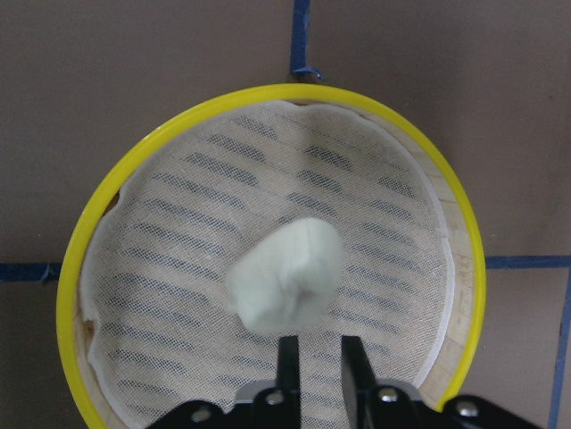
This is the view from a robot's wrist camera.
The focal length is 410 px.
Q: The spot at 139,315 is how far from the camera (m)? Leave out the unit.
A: 0.213
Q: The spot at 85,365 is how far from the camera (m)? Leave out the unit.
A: 0.193
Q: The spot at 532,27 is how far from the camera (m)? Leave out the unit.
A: 0.296
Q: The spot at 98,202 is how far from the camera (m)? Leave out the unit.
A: 0.179
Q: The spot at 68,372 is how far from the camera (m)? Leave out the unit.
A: 0.183
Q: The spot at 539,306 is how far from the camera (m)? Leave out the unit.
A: 0.329
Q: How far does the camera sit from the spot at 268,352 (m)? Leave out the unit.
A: 0.241
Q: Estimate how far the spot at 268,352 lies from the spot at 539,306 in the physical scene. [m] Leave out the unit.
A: 0.229
